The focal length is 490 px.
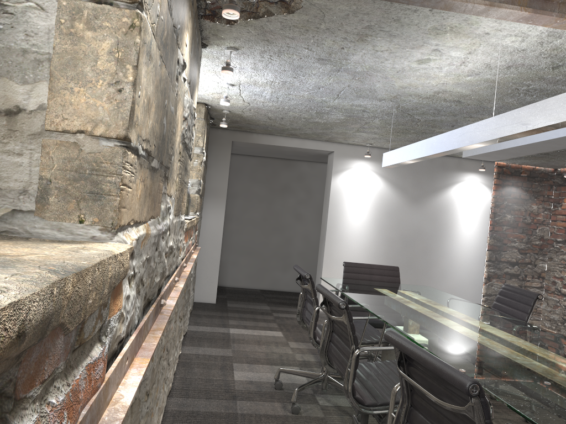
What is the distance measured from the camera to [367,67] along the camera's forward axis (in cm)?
310

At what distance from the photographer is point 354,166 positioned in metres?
6.24

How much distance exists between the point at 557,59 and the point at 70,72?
2.59 metres

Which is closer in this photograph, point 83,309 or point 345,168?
point 83,309

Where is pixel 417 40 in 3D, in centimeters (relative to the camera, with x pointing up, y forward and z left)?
(90, 257, -70)

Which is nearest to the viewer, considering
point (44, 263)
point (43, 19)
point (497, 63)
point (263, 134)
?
point (44, 263)

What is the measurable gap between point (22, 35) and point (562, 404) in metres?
1.65

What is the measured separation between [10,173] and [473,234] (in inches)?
248

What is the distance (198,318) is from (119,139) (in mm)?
4362

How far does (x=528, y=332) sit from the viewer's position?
2.44 m

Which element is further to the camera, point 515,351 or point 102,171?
point 515,351

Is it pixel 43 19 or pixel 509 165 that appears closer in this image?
pixel 43 19

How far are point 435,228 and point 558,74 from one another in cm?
367

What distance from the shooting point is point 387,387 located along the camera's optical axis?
7.27 ft

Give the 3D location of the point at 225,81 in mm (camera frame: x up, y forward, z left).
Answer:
(1009, 3798, 448)

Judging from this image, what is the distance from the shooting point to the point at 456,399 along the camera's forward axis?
1258 mm

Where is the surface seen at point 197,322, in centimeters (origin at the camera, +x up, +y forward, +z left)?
(-112, 496, 86)

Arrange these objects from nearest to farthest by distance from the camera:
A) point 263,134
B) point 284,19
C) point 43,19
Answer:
point 43,19 < point 284,19 < point 263,134

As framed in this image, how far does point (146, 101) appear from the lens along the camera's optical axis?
1.15 metres

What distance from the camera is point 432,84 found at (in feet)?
10.9

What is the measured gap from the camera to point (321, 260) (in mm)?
6281

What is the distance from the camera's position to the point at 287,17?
244 cm

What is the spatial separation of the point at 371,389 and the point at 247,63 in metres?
2.17
